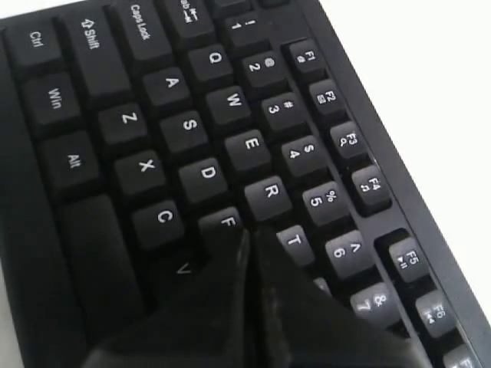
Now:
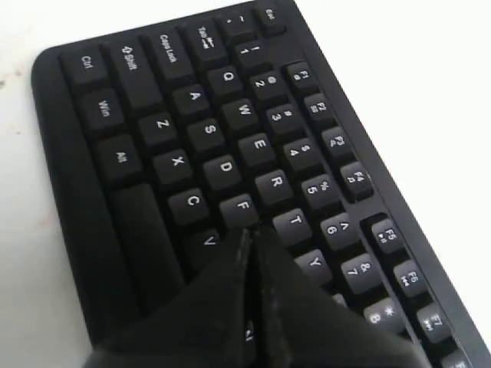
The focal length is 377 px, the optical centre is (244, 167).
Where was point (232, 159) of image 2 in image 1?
[216, 162]
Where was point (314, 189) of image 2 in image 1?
[318, 201]
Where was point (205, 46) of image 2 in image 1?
[188, 19]
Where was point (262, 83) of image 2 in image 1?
[258, 66]
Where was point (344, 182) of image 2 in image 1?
[355, 191]
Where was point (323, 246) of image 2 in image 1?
[328, 274]
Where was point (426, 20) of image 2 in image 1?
out of view
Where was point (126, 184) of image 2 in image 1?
[81, 195]
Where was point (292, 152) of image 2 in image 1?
[292, 154]
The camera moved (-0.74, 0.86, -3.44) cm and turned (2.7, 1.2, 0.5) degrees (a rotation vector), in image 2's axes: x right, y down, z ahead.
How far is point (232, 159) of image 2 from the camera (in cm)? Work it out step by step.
Match in image 1: (216, 162)
Lens distortion: small
With the camera's turn undone = (216, 162) rotated by (-2.7, -1.2, -0.5) degrees = (208, 180)
Disparity in x = 208 − 232 = -24 px
Pixels from centre = 208 − 244 = -36 px
Depth = (focal length × move right − pixels from centre × move ahead) ÷ disparity = (377 × (-0.74) − (-36) × (-3.44)) ÷ (-24) = (-278.98 − 123.84) ÷ (-24) = -402.82 ÷ (-24) = 16.8 cm
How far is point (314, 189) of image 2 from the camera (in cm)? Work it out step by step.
Match in image 1: (318, 201)
Lens distortion: small
With the camera's turn undone = (318, 201) rotated by (-2.7, -1.2, -0.5) degrees = (311, 218)
Disparity in y = 218 − 189 = 29 px
Pixels from centre = 218 − 167 = 51 px
Depth = (focal length × move down − pixels from centre × move ahead) ÷ disparity = (377 × 0.86 − 51 × (-3.44)) ÷ 29 = (324.22 − (-175.44)) ÷ 29 = 499.66 ÷ 29 = 17.2 cm
